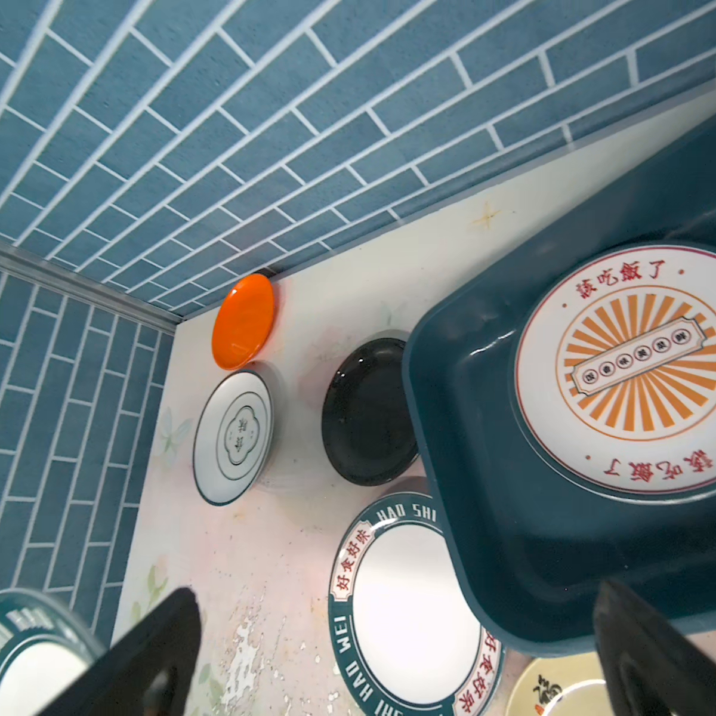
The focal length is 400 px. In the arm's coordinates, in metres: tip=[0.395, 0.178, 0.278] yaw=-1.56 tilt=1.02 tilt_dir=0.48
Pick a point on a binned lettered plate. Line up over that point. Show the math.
Binned lettered plate: pixel (664, 356)
Where the gripper would land: (600, 571)
Error right in the image: about 0.070 m
Error up in the image: about 0.132 m
Image right, in the arm's axes = (cos(yaw), sin(yaw)) = (cos(-1.56), sin(-1.56)) = (0.011, -1.000)
Image up, in the arm's axes = (-sin(yaw), cos(yaw)) = (1.000, 0.011)
Move = error right * image right + error up * image up = 0.070 * (0.011, -1.000) + 0.132 * (1.000, 0.011) = (0.133, -0.069) m
Goal = tip + move = (0.395, 0.178) + (0.133, -0.069) = (0.528, 0.109) m
Distance to move = sqrt(0.133^2 + (-0.069)^2) = 0.150 m
Lined up already (within 0.02 m)? 0.150 >= 0.02, so no
